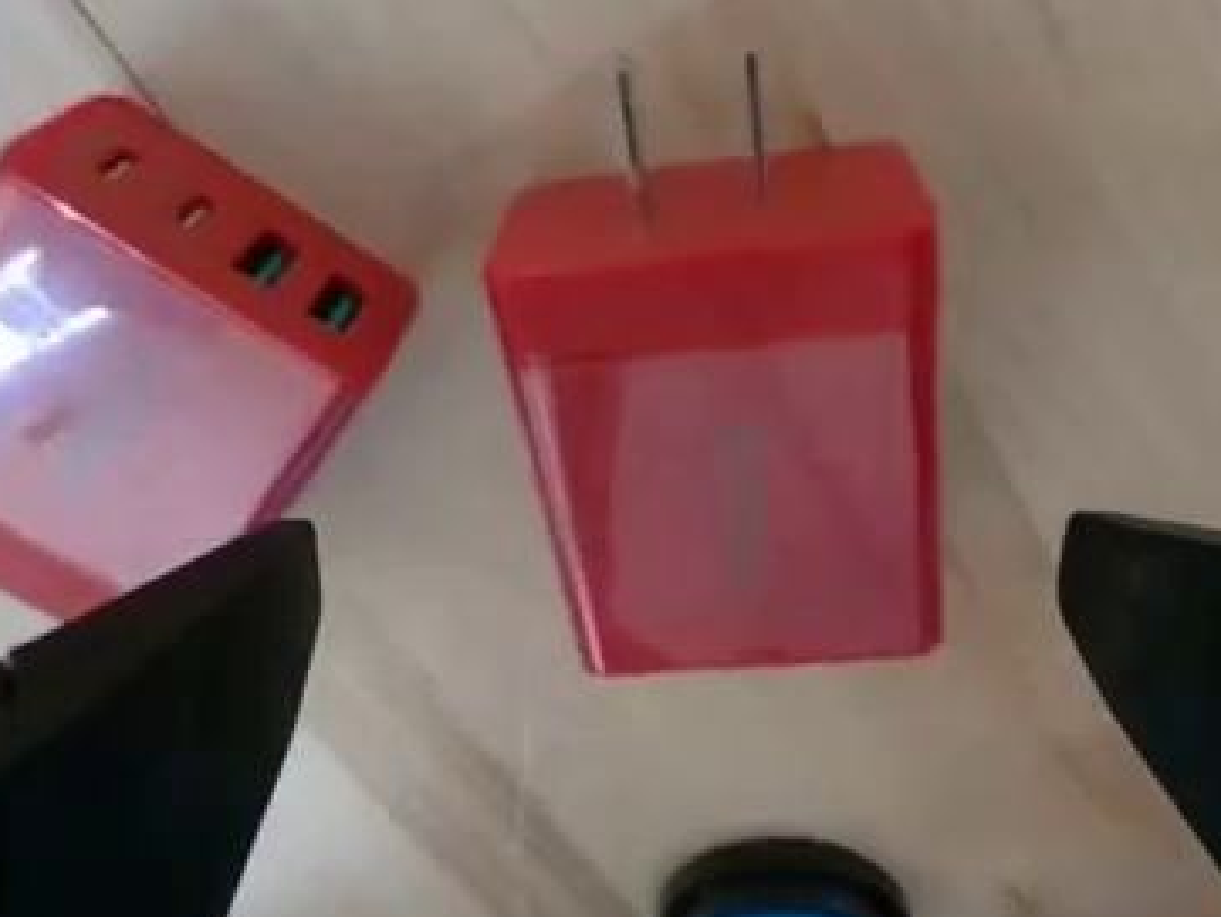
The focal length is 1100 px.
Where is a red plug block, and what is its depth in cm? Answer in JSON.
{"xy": [167, 323], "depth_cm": 11.7}
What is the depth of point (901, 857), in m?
0.187
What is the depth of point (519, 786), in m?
0.188
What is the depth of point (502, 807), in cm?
19.1
